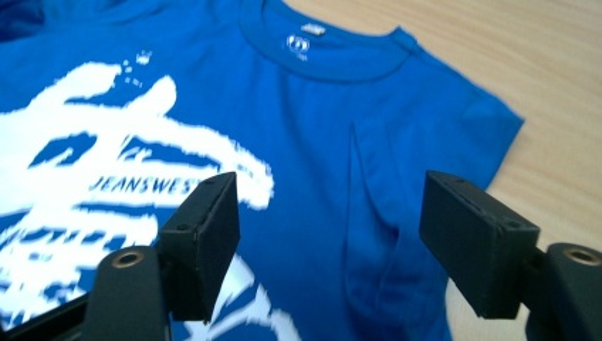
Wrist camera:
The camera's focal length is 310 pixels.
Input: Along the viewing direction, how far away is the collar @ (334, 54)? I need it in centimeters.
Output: 21
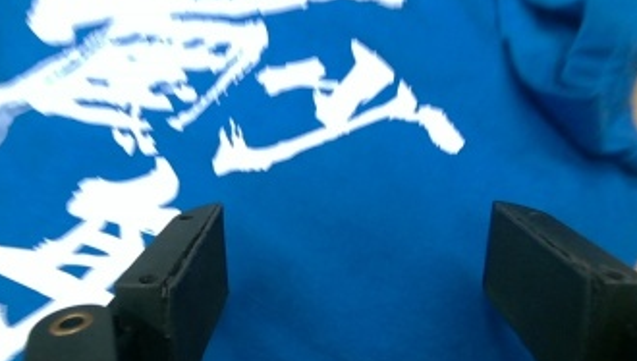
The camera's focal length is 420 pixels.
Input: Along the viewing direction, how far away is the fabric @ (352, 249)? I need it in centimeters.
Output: 10
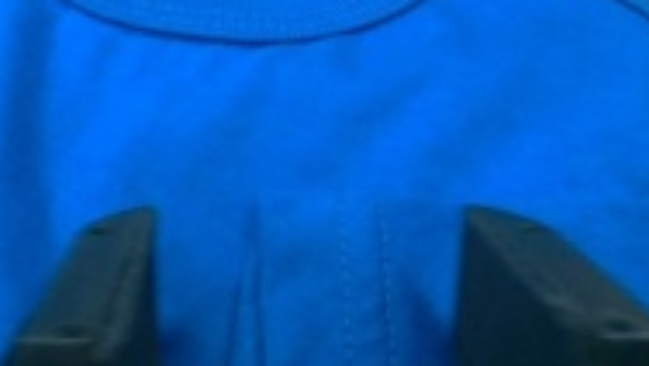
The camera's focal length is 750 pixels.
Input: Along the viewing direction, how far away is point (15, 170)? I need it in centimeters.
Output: 12
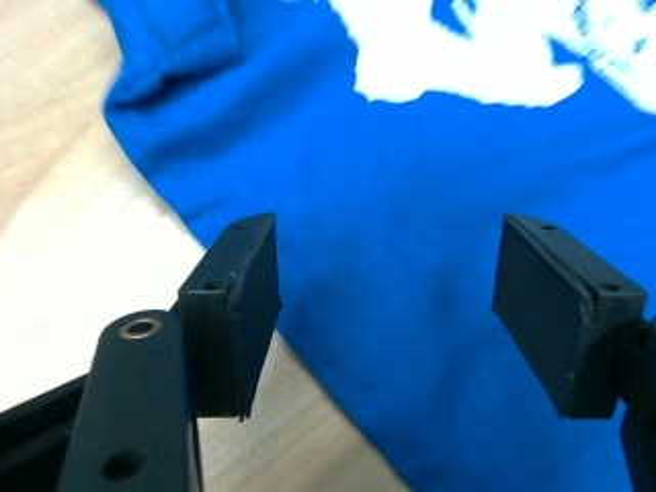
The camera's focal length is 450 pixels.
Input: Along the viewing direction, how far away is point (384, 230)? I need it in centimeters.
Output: 12
